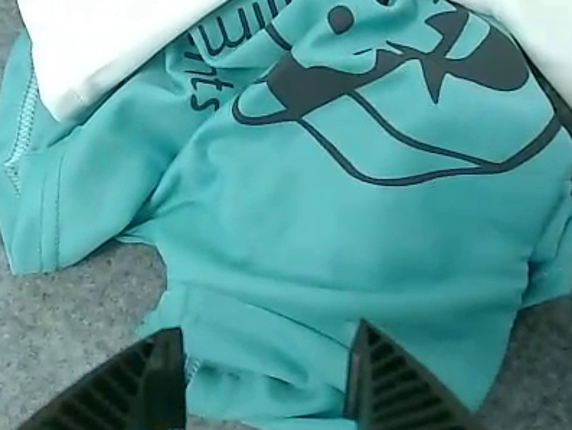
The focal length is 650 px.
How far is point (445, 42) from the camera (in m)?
0.234
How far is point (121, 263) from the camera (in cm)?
27.7
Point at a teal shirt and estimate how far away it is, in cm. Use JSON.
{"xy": [345, 152], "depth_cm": 23.2}
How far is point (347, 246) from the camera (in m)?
0.236
